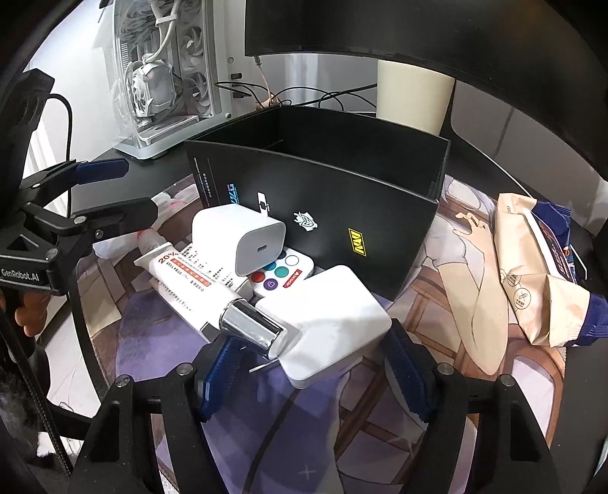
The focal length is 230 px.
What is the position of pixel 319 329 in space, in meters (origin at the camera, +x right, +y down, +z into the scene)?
(0.002, 0.029, 0.101)

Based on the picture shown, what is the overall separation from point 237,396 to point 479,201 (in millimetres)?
302

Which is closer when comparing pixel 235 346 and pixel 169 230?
pixel 235 346

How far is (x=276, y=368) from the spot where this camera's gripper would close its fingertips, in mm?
32

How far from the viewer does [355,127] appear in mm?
182

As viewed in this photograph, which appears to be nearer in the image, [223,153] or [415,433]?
[415,433]

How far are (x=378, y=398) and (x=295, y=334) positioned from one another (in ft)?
0.178

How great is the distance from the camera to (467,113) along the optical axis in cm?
29.4

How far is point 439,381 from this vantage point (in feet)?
0.215

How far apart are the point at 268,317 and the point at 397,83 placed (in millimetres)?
227

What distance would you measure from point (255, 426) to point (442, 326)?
0.393ft

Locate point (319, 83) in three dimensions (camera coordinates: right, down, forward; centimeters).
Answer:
(1.2, -47.1, 47.4)

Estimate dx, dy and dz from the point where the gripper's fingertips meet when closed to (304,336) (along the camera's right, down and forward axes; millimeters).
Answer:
(-5, -5, -31)

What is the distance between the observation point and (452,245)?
0.171m

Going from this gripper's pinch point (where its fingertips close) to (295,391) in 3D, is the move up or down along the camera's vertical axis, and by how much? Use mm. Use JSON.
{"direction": "down", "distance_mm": 26}

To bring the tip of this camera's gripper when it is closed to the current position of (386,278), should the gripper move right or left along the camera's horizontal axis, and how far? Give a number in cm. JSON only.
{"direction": "right", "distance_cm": 3.9}

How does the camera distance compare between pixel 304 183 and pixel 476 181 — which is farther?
pixel 476 181

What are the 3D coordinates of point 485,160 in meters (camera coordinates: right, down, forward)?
(0.287, -0.174, 0.284)

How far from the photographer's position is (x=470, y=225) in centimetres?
19.0

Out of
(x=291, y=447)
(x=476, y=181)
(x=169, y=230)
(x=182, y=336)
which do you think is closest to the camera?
(x=291, y=447)

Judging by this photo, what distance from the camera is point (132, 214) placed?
0.312ft

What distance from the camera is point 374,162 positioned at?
19.7cm

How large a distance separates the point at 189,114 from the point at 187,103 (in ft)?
0.100

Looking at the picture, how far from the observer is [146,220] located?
0.341ft

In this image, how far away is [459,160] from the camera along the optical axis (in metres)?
0.300

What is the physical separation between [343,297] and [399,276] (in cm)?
3.4

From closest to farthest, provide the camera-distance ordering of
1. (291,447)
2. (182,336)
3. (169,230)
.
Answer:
(291,447)
(182,336)
(169,230)
